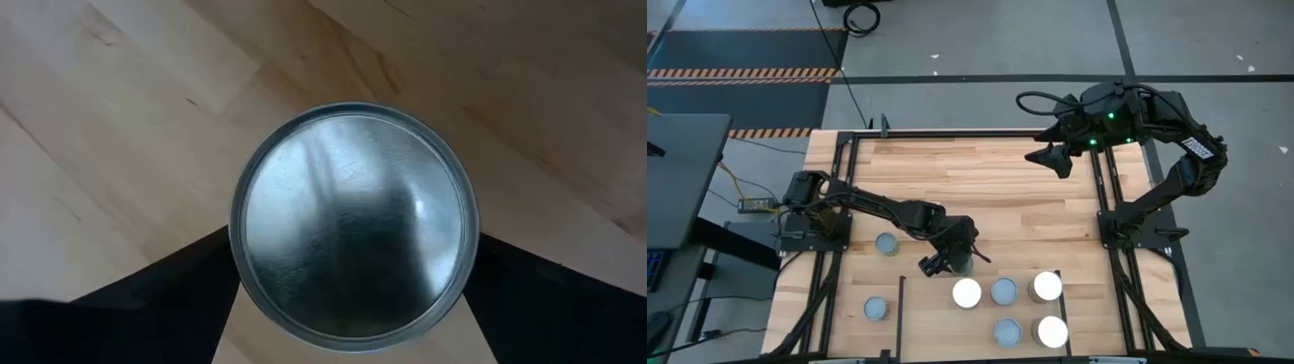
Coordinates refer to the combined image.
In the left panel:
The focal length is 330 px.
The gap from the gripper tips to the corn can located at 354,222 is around 26 millimetres.
